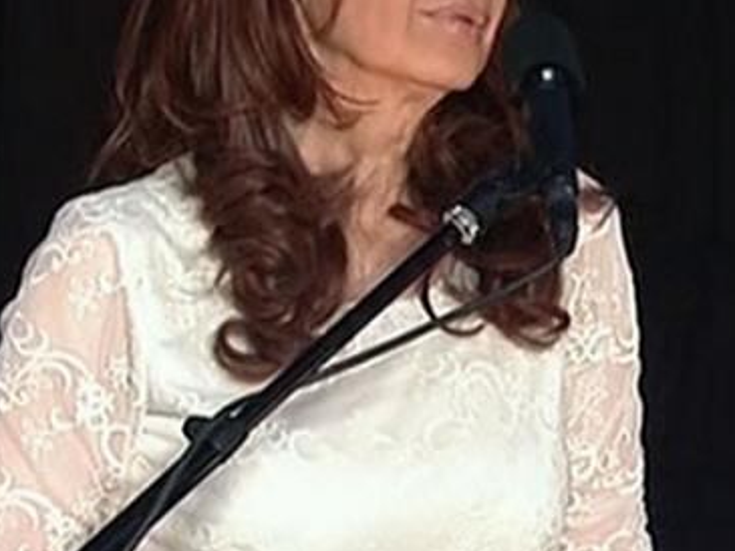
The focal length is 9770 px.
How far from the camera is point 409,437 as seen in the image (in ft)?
18.2

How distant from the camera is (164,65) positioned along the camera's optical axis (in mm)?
5733

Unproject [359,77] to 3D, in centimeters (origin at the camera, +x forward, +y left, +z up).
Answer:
(566, 0, 11)

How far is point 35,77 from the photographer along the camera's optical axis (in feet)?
47.9

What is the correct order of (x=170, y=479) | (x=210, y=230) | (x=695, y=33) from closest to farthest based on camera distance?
1. (x=170, y=479)
2. (x=210, y=230)
3. (x=695, y=33)

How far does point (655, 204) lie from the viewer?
47.9 feet

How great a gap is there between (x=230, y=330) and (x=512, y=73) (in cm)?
44

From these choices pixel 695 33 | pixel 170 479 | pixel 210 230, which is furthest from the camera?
pixel 695 33

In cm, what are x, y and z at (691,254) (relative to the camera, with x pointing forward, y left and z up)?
(1459, -48, 3)

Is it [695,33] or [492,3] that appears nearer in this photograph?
[492,3]

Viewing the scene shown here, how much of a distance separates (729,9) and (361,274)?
8956 mm

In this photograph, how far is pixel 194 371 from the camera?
5527 mm

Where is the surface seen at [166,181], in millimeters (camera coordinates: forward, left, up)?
(5714, 118, 55)

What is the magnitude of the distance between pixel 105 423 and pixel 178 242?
0.56 ft

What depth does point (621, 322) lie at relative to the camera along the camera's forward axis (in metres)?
5.80

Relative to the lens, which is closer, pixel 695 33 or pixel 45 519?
pixel 45 519

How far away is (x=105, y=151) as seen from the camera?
5773mm

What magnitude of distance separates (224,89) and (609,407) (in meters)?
0.31

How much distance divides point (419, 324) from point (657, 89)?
928cm

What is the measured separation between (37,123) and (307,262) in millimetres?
9070

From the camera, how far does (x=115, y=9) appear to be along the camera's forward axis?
47.9ft

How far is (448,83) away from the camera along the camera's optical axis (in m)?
5.50
